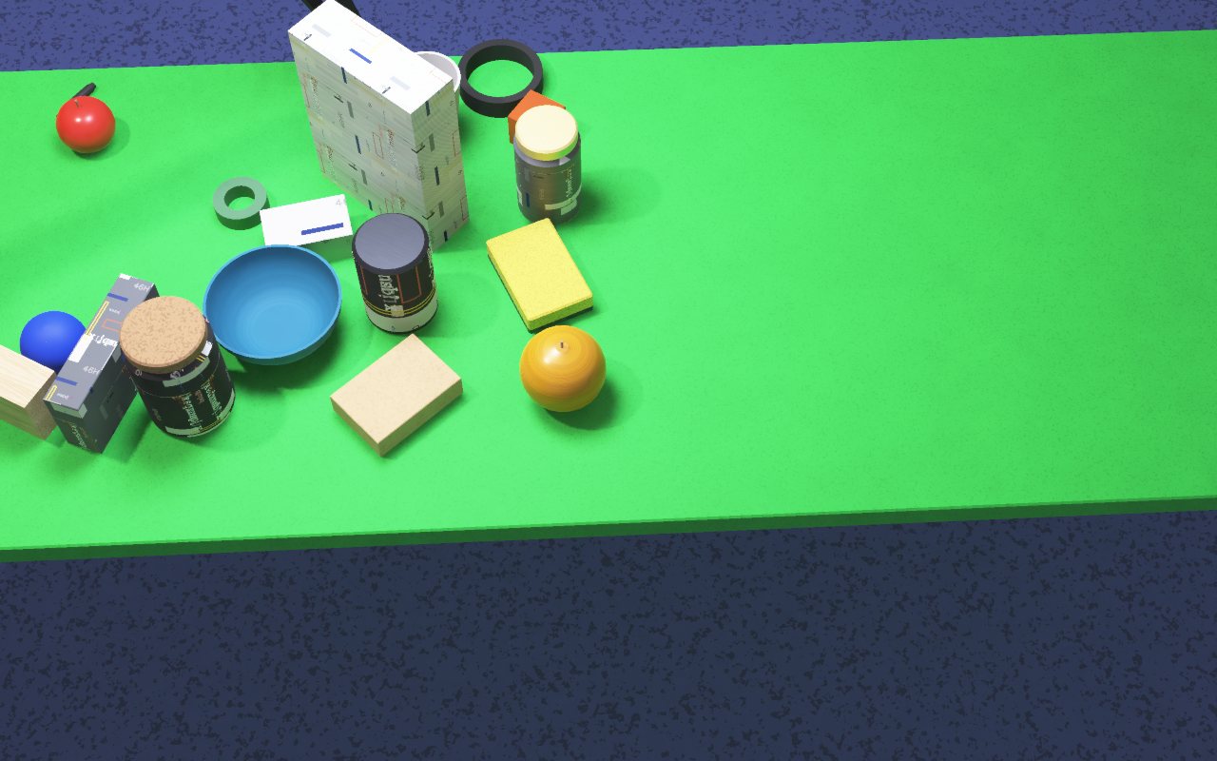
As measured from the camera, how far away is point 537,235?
1.626 m

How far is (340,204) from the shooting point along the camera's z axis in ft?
5.348

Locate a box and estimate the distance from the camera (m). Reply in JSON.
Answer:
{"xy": [396, 394], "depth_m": 1.526}

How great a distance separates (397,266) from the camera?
1.503 m

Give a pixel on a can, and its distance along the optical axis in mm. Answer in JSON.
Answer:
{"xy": [396, 272], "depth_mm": 1503}

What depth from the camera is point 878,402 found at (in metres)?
1.554

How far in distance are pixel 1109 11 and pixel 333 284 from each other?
68.04 inches

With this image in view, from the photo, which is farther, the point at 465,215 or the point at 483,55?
the point at 483,55

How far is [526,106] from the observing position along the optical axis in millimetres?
1693

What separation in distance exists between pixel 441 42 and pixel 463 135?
1042mm

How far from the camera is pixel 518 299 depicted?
158.5cm

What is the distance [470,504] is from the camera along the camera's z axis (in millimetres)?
1495

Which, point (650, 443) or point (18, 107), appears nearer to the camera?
point (650, 443)

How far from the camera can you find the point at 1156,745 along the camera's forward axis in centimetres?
207.2

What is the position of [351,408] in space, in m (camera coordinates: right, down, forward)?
(-0.246, 0.027, 1.517)

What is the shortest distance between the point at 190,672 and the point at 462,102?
881 millimetres

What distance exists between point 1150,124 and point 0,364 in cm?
122.2

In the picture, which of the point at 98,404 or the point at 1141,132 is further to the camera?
the point at 1141,132

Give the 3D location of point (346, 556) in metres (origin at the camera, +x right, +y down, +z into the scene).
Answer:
(-0.364, 0.245, 2.210)
